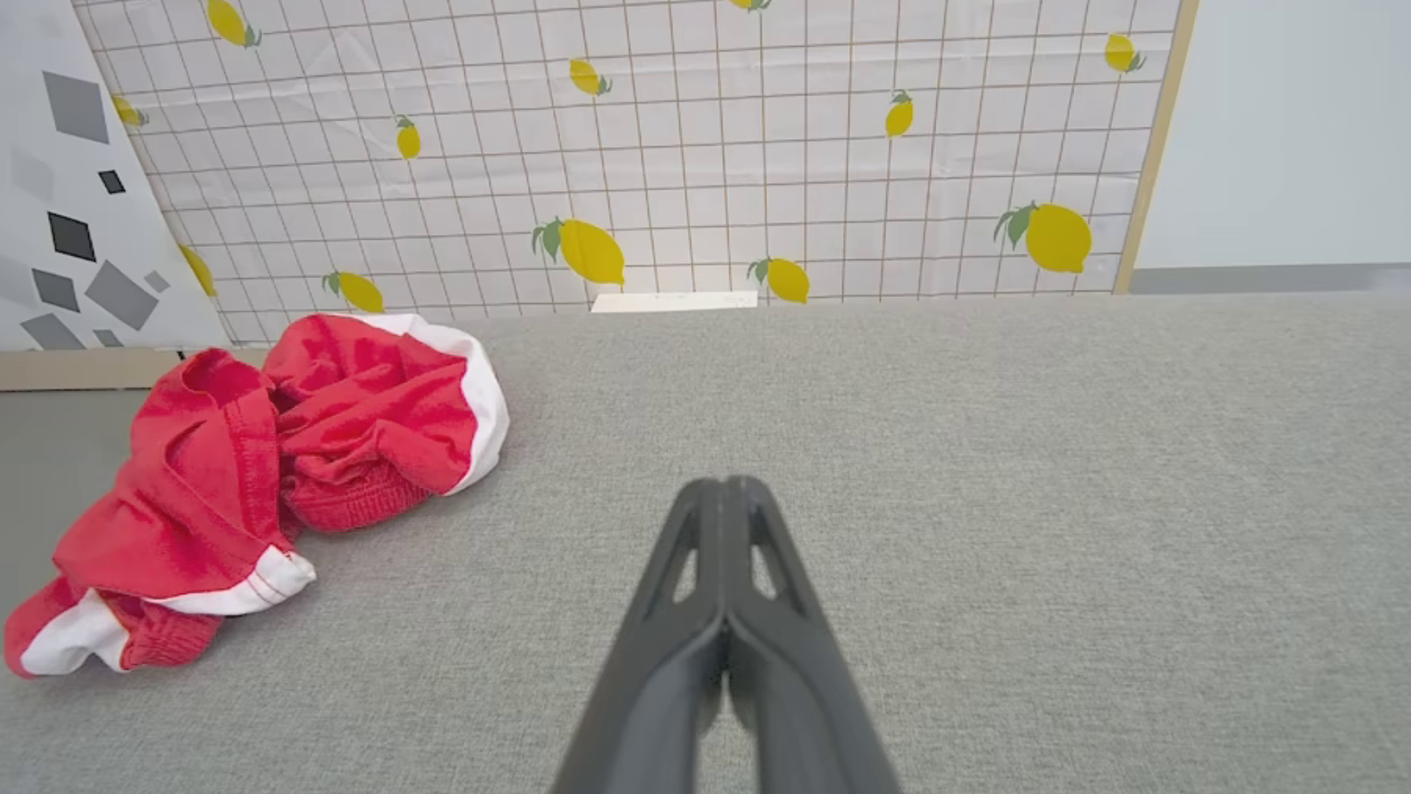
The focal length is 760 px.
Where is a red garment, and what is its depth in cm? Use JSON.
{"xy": [358, 430], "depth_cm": 33.0}
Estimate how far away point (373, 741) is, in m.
0.25
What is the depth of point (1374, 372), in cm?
37.1
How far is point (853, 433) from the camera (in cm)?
35.7
